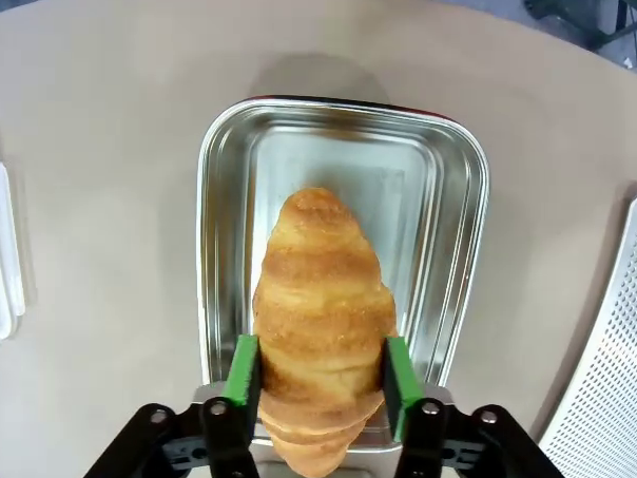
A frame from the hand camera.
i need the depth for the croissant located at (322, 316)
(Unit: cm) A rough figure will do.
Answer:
That's 12 centimetres.
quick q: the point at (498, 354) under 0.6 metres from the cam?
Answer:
yes
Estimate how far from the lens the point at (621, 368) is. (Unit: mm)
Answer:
244 millimetres, roughly.
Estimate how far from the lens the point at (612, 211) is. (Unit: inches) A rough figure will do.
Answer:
I'd estimate 8 inches.
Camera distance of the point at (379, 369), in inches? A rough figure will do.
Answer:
5 inches from the camera.
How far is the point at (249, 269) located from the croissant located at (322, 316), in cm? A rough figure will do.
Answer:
Straight line: 11 centimetres.
